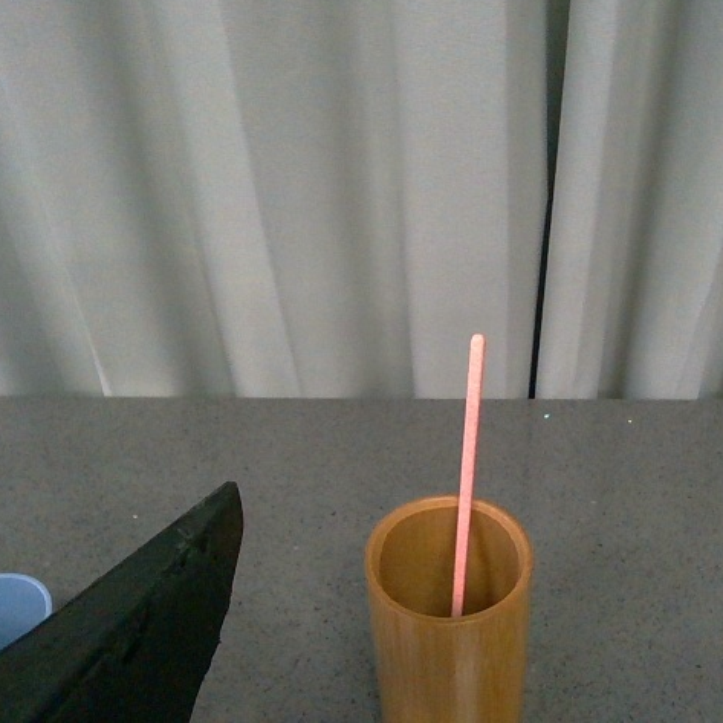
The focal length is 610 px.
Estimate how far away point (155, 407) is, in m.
0.648
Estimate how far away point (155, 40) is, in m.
0.501
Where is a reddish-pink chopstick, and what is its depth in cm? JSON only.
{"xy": [477, 352], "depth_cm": 30.7}
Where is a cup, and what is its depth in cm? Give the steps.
Location: (447, 668)
Edge pixels: (370, 609), (528, 609)
Apparent size = 528 - 370 = 158 px
True size ≈ 7.1 cm
Distance from the camera = focal length * true size / apparent size = 610 * 7.1 / 158 = 27.4 cm
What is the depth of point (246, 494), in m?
0.524
